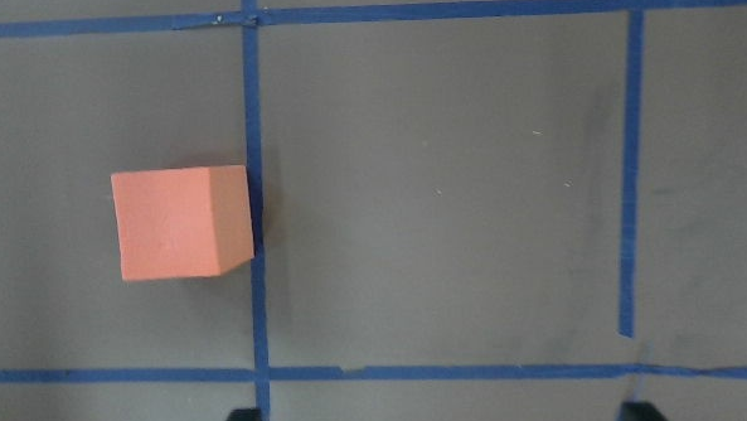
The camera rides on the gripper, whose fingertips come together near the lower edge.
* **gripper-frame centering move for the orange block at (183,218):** 13 centimeters left, 3 centimeters up
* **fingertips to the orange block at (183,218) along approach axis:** 17 centimeters
